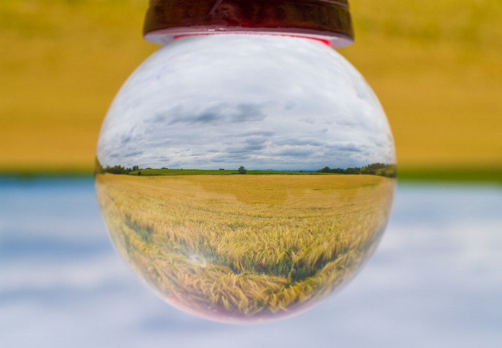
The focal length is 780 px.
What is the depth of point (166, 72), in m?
0.215
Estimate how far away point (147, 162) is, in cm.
20.9
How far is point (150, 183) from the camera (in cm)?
21.1
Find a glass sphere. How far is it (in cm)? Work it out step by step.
Pixel: (246, 174)
Opposite edges: (97, 186), (394, 161)
Size in pixels = sqrt((394 - 97)^2 + (186 - 161)^2) = 298 px
Physical size: about 8.0 cm
Depth = focal length * physical size / size in pixels = 780 * 8.0 / 298 = 20.9 cm
